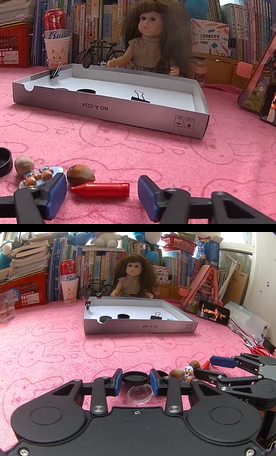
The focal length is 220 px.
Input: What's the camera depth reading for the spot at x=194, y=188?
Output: about 18.8 centimeters
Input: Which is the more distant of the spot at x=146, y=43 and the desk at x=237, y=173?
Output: the spot at x=146, y=43
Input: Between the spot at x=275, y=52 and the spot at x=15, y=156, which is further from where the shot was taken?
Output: the spot at x=275, y=52
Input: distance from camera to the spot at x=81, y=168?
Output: about 16.9 centimeters
